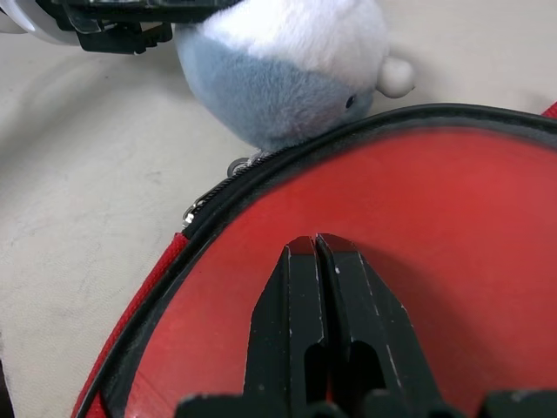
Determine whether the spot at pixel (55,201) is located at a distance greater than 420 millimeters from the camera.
no

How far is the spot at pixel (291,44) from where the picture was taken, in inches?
4.0 inches

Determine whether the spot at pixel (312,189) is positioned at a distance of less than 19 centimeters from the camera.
yes

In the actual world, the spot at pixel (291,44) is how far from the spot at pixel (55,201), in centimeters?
14.5 centimeters

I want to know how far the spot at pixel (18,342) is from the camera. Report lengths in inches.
5.2 inches

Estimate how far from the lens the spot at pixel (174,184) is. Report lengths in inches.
6.4 inches

